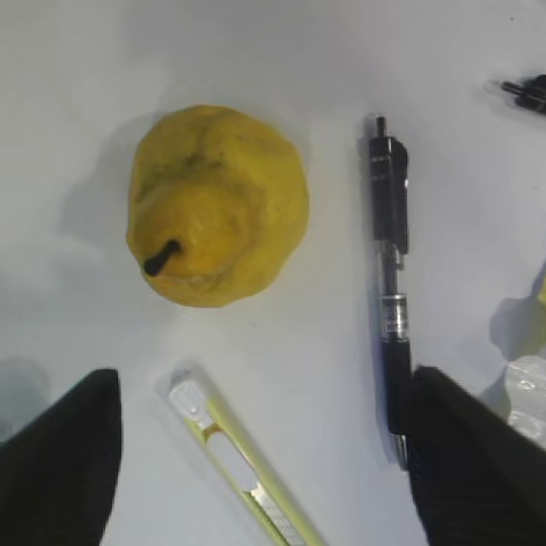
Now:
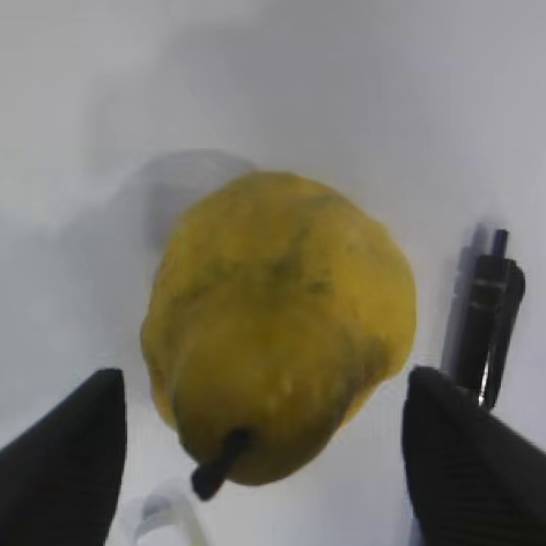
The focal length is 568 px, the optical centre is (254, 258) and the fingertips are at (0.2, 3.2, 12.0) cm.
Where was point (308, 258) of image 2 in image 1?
[208, 148]
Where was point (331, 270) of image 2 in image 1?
[224, 152]
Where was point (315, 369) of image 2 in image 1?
[219, 212]
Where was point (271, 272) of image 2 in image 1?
[186, 163]
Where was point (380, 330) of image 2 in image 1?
[270, 190]
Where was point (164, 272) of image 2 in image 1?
[131, 192]
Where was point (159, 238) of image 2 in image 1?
[128, 177]
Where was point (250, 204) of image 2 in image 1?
[170, 127]
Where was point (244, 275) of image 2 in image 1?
[171, 170]
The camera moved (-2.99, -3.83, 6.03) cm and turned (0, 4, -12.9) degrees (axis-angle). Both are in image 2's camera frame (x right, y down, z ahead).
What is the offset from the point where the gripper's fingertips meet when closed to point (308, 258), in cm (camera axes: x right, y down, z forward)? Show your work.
Match in image 1: (208, 148)
Lens distortion: small
With the camera's turn undone = (208, 148) rotated by (0, -4, 12.9) degrees = (194, 135)
Parallax in y = 135 − 258 = -123 px
Pixels from centre = 135 − 258 = -123 px
Depth = (focal length × move down − pixels from centre × move ahead) ÷ parallax = (568 × (-3.83) − (-123) × 6.03) ÷ (-123) = (-2175.44 − (-741.69)) ÷ (-123) = -1433.75 ÷ (-123) = 11.7 cm
Right of the camera = (x − centre x) × depth ÷ focal length = (308 − 254) × 11.7 ÷ 568 = 1.1 cm
Down from the camera = (y − centre y) × depth ÷ focal length = (258 − 258) × 11.7 ÷ 568 = 0.0 cm
Offset = (right, down, depth) − fingertips = (1.1, 0.0, 11.7) − (0.2, 3.2, 12.0) = (0.9, -3.2, -0.3) cm
Would closing now pinch that exact spot? no
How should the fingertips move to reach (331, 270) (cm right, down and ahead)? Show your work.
Match in image 1: (224, 152)
Lens distortion: small
With the camera's turn undone = (224, 152) rotated by (0, -4, 12.9) degrees = (209, 143)
Parallax in y = 143 − 270 = -127 px
Pixels from centre = 143 − 258 = -115 px
Depth = (focal length × move down − pixels from centre × move ahead) ÷ parallax = (568 × (-3.83) − (-115) × 6.03) ÷ (-127) = (-2175.44 − (-693.45)) ÷ (-127) = -1481.99 ÷ (-127) = 11.7 cm
Right of the camera = (x − centre x) × depth ÷ focal length = (331 − 254) × 11.7 ÷ 568 = 1.6 cm
Down from the camera = (y − centre y) × depth ÷ focal length = (270 − 258) × 11.7 ÷ 568 = 0.2 cm
Offset = (right, down, depth) − fingertips = (1.6, 0.2, 11.7) − (0.2, 3.2, 12.0) = (1.4, -3.0, -0.3) cm
Would closing now pinch that exact spot? no
